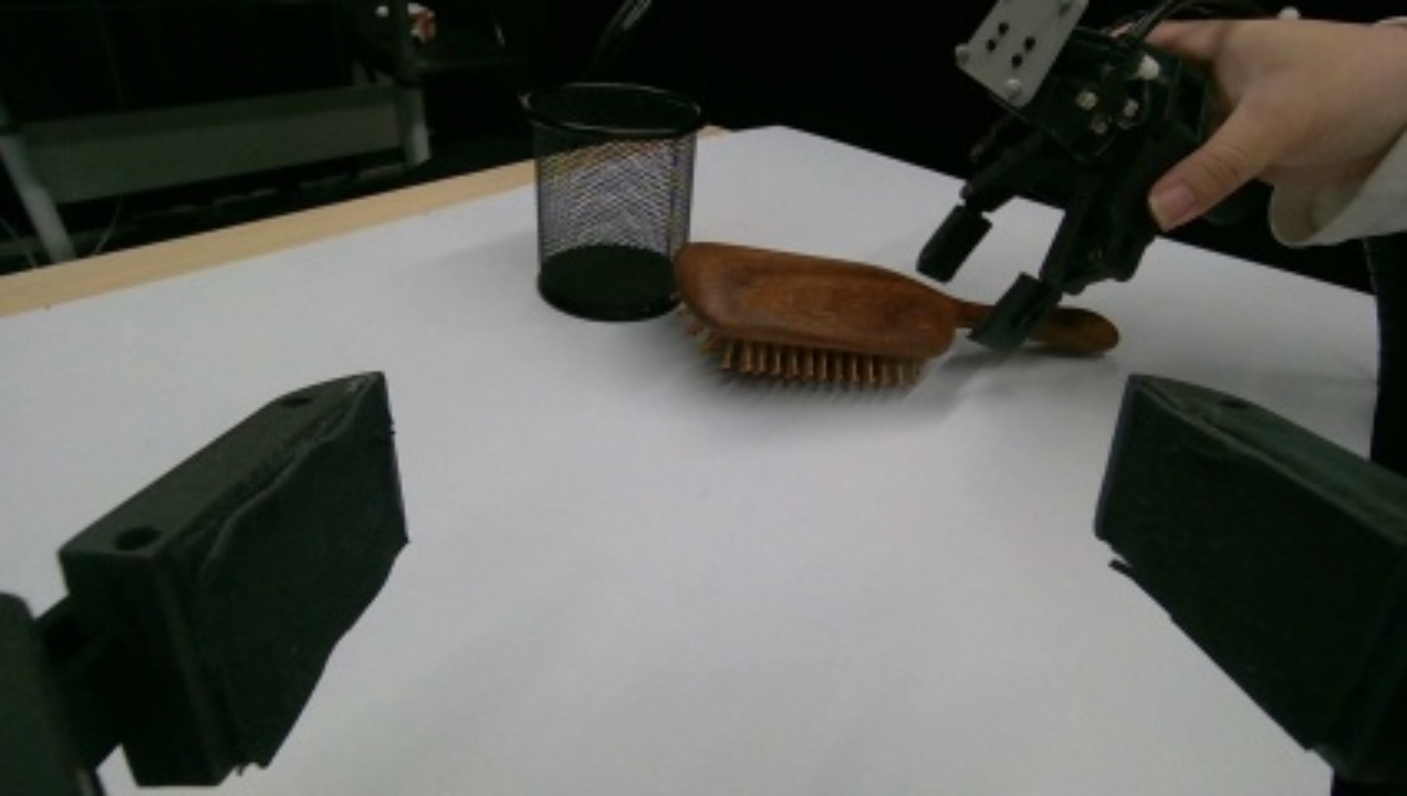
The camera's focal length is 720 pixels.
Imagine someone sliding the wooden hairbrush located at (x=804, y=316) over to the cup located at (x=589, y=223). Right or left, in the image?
Left.
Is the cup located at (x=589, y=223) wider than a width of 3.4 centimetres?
Yes.
